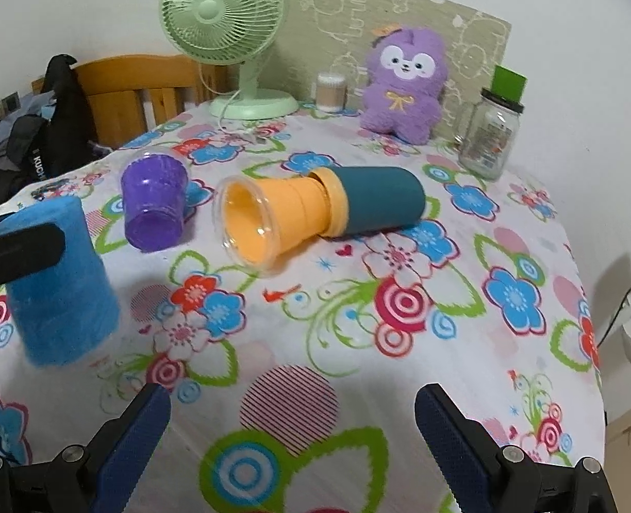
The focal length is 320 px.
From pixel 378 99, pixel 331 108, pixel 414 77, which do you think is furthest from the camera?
pixel 331 108

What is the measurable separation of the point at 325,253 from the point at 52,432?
0.857ft

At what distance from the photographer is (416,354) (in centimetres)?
21.1

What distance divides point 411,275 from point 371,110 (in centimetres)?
35.2

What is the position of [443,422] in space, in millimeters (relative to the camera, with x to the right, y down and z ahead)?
(42, 51, 84)

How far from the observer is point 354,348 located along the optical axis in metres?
0.211

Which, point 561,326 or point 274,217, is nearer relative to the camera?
point 274,217

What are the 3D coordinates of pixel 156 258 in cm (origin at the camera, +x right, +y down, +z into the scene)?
(-14.0, -0.1, 25.7)

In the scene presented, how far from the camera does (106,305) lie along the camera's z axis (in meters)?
0.139

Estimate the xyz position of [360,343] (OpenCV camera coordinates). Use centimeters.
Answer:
(3.2, 6.0, 21.5)

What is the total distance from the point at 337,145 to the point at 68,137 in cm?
83.8

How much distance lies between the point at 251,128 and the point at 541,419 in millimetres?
537

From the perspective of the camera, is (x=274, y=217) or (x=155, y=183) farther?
(x=155, y=183)

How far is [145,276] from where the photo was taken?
0.791 ft

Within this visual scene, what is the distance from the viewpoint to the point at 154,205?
0.232 meters

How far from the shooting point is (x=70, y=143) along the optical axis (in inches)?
28.42

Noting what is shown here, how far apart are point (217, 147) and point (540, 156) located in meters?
0.594

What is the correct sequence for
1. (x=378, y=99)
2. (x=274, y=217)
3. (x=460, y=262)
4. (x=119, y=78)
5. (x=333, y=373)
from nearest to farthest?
1. (x=333, y=373)
2. (x=274, y=217)
3. (x=460, y=262)
4. (x=378, y=99)
5. (x=119, y=78)

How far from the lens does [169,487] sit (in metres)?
0.128

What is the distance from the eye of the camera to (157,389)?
9.3cm

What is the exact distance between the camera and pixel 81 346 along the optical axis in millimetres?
123

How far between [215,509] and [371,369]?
13.3cm
